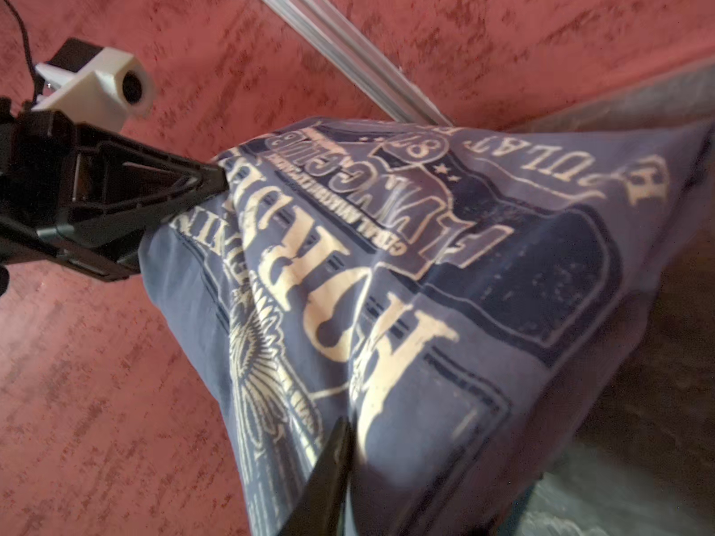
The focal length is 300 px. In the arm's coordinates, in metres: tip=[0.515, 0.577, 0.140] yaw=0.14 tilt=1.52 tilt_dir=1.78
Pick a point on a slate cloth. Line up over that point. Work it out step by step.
Slate cloth: pixel (413, 280)
Spot straight below the gripper: (577, 526)
Offset right in the picture: about 0.035 m (measured parallel to the ground, though from here the point appears left of the landing spot)
Offset up in the picture: about 0.029 m
Picture right, in the arm's axes = (cos(yaw), sin(yaw)) = (cos(0.14), sin(0.14)) = (0.990, 0.140)
Picture up, in the arm's axes = (-sin(yaw), cos(yaw)) = (-0.140, 0.990)
Move = offset right * picture right + offset up * picture up = 0.035 * (0.990, 0.140) + 0.029 * (-0.140, 0.990) = (0.031, 0.034) m
Target = tip + move = (0.515, 0.577) + (0.031, 0.034) = (0.546, 0.611) m
Distance to move = sqrt(0.031^2 + 0.034^2) = 0.046 m
Lined up already (within 0.02 m)? 0.046 >= 0.02, so no
